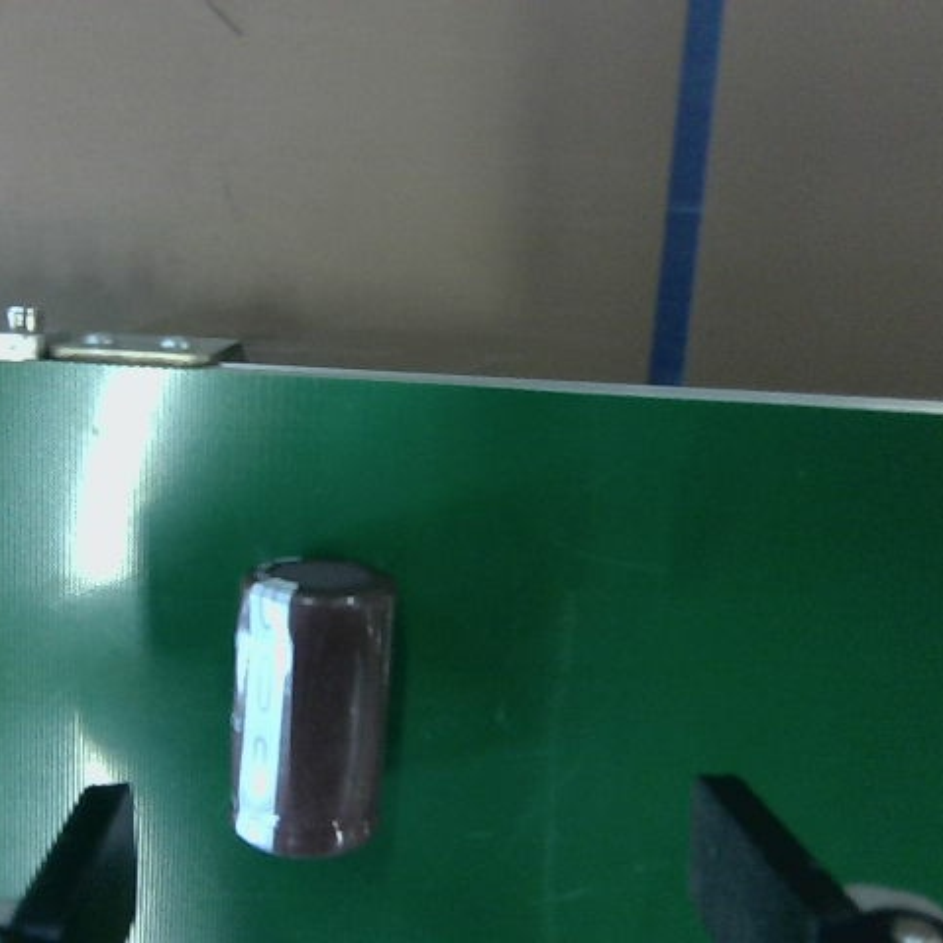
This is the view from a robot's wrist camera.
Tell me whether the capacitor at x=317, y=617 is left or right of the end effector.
Left.
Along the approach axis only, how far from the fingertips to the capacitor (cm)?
2.2 cm.
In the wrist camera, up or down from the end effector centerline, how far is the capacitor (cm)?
Up by 2.7 cm.
